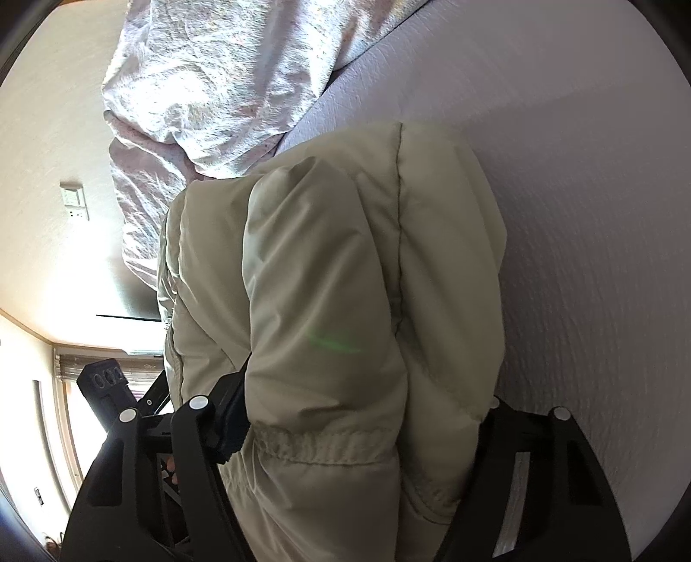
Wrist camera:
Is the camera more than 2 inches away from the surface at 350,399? Yes
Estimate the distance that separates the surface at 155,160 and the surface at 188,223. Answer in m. Best guess: 0.363 meters.
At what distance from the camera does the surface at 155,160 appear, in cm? It's 33.3 centimeters away.
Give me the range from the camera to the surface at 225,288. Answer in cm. It's about 11.2 centimeters away.
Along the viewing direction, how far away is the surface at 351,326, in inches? It's about 2.9 inches away.
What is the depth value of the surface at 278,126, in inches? The surface at 278,126 sits about 11.1 inches away.
